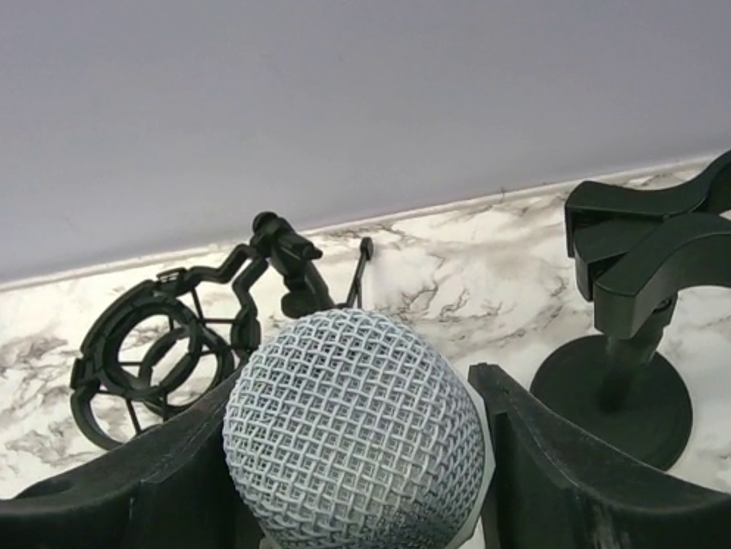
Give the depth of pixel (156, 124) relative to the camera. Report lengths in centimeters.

45.1

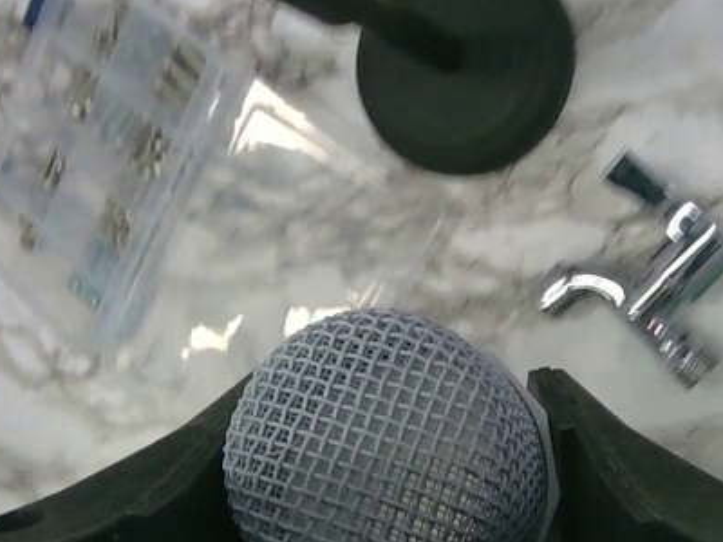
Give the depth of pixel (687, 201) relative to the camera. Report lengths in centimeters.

27.5

